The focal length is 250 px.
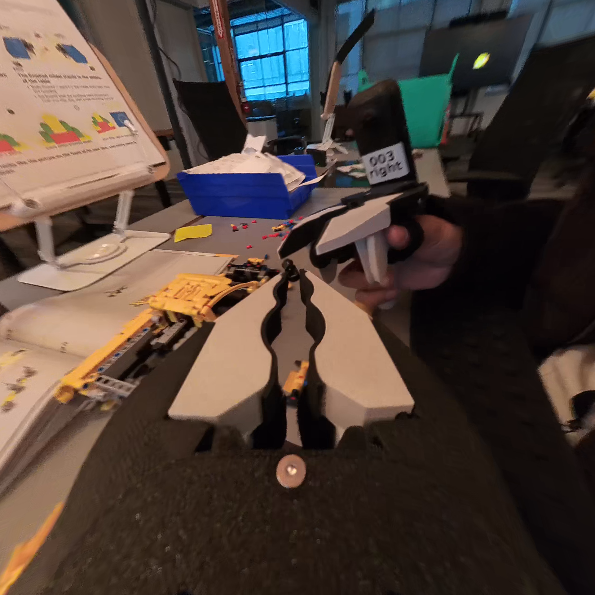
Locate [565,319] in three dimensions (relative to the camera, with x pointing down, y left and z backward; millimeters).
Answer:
(19, -239, -223)

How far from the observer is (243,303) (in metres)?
0.105

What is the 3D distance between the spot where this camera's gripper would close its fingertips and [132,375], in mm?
193

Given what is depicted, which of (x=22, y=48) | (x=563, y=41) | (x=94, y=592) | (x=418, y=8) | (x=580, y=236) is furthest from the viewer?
(x=418, y=8)

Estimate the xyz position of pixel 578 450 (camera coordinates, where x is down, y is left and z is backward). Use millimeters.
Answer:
(101, -186, -166)

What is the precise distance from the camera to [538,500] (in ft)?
0.461

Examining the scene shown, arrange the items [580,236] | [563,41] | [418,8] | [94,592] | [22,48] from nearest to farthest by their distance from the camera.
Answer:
[94,592]
[580,236]
[22,48]
[563,41]
[418,8]

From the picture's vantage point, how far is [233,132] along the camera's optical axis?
144.1 cm

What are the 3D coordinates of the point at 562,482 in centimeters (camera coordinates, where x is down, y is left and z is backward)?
(10.8, -15.5, -14.6)

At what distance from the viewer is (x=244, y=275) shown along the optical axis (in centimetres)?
35.9

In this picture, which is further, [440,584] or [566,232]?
[566,232]

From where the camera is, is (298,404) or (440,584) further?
(298,404)

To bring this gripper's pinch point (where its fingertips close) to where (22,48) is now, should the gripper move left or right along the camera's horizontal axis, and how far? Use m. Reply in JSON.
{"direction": "left", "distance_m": 0.383}

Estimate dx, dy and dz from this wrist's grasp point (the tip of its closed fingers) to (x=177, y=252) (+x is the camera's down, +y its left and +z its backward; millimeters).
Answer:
(-73, 233, -333)

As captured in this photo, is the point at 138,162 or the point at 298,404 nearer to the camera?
the point at 298,404

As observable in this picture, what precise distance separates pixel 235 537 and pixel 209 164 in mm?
744

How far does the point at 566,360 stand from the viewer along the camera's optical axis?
231 mm

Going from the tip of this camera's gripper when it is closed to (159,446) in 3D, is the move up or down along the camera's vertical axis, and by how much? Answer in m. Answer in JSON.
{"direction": "down", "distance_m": 0.048}

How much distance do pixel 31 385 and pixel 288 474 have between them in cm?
27.9

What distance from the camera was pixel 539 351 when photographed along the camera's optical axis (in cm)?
25.6

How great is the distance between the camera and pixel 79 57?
1.321 ft

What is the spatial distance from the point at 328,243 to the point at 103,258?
505mm

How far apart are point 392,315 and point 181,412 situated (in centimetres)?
27.8

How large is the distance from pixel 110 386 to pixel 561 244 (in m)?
0.405

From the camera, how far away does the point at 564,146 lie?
3.381m

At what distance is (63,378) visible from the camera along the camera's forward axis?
0.201 m

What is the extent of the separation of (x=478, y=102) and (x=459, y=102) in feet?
1.179
